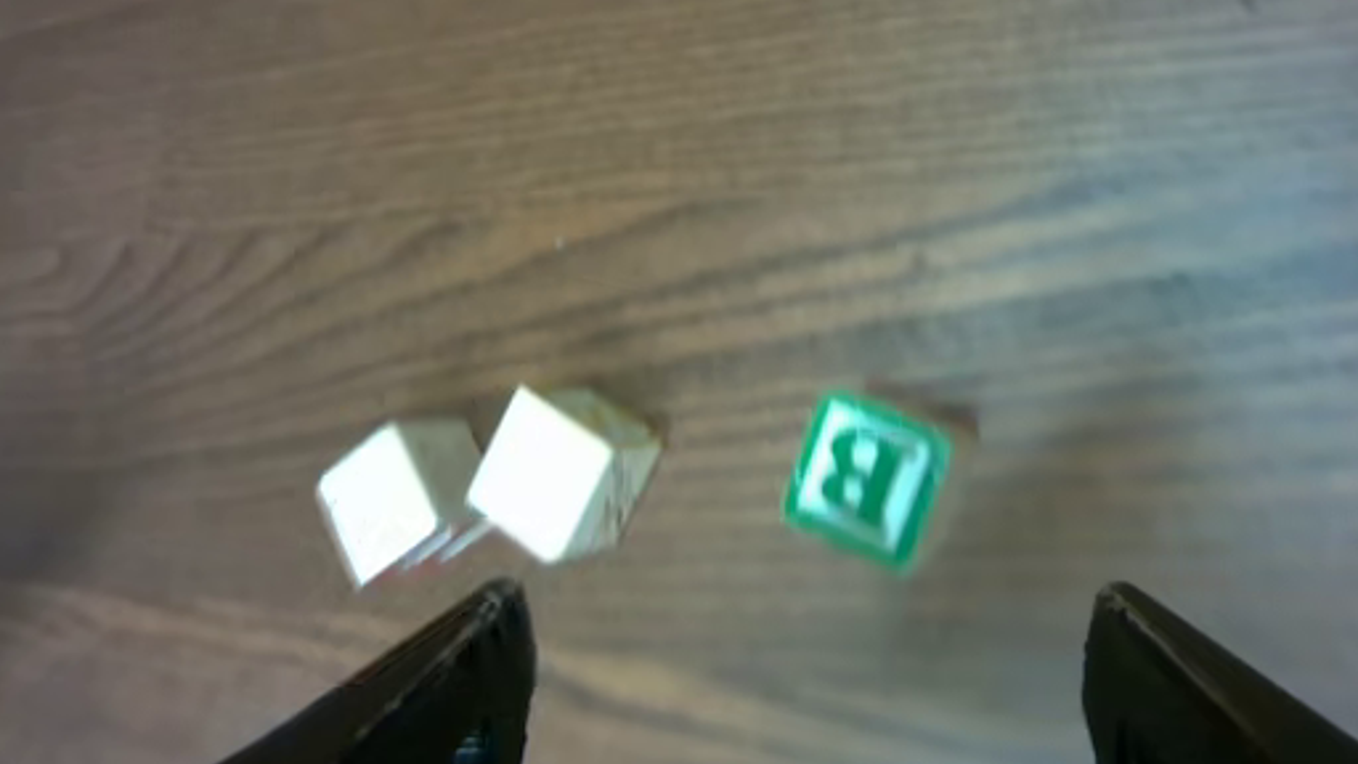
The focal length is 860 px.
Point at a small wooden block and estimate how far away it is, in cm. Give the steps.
Pixel: (391, 492)
Edge pixels: (382, 428), (427, 559)
Size in the image = √((427 − 382)² + (559 − 428)²) = 139 px
Physical size ≈ 3.5 cm
Depth = focal length × physical size / size in the image = 860 × 3.5 / 139 = 21.7 cm
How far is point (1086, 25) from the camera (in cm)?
19.7
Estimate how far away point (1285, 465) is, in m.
0.176
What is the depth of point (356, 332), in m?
0.264
